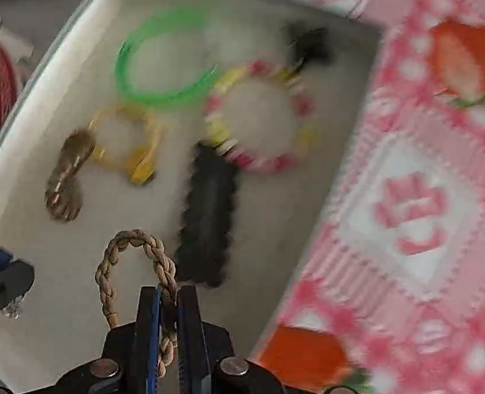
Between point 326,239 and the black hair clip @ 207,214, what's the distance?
6.6 cm
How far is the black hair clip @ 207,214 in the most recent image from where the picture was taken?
19.2 cm
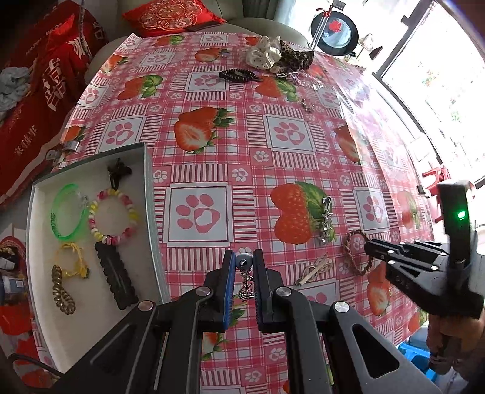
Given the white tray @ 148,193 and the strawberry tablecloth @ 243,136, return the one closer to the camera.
The white tray
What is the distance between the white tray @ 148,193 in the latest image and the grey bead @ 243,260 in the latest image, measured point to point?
12.1 cm
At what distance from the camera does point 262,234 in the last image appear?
20.6 cm
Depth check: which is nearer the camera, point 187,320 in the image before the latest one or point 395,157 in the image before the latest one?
Point 187,320 in the image before the latest one
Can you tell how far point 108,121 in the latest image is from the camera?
22.3 cm
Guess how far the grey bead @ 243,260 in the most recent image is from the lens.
12.1 cm
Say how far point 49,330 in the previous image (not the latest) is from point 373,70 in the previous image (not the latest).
24.8 cm
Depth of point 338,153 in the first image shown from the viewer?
19.2 cm
